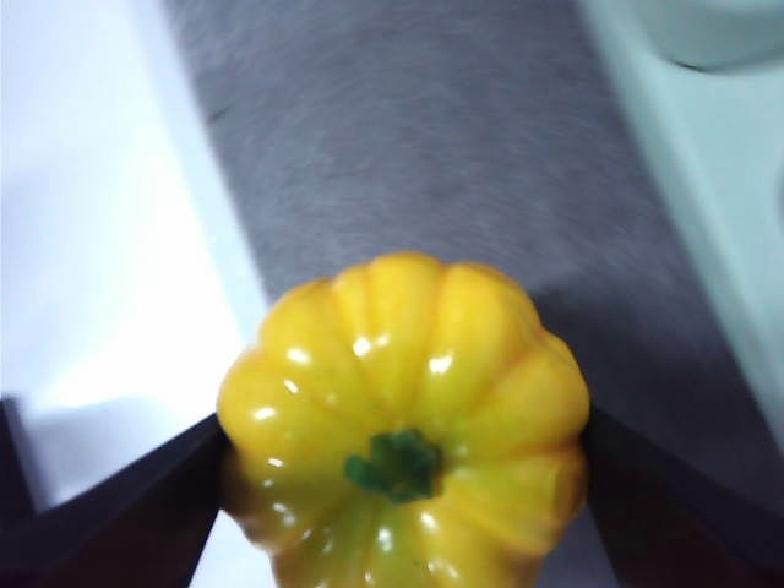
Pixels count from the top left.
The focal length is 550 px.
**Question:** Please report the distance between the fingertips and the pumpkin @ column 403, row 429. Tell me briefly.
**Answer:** The straight-line distance between the gripper tips and the pumpkin @ column 403, row 429 is 19 mm.

